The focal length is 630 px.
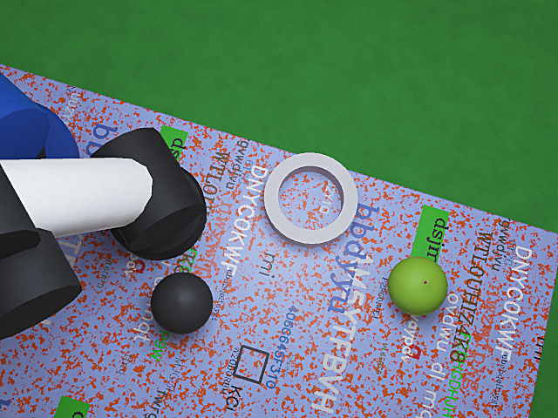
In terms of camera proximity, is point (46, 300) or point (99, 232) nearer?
point (46, 300)

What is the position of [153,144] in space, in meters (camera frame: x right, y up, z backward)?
(-0.121, 0.062, -0.603)

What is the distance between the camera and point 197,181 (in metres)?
0.742

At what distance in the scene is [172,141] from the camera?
75.2 cm

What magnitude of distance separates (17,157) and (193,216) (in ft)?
0.576

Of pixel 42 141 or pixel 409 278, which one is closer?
pixel 42 141

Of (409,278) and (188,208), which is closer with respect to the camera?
(188,208)

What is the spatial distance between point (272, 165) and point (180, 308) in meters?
0.211

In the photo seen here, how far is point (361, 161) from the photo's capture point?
1.477 metres

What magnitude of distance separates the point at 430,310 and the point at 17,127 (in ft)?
1.480

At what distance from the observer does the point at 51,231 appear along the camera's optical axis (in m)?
0.485

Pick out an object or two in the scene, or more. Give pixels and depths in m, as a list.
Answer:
- ball [181, 303]: 0.642 m

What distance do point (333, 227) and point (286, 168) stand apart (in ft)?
0.287

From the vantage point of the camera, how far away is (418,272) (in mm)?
671

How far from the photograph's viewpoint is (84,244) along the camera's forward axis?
0.718m

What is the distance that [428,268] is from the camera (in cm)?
67.4

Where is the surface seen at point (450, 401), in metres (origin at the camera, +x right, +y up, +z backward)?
(0.190, -0.215, -0.698)

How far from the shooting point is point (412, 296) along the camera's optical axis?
667 mm
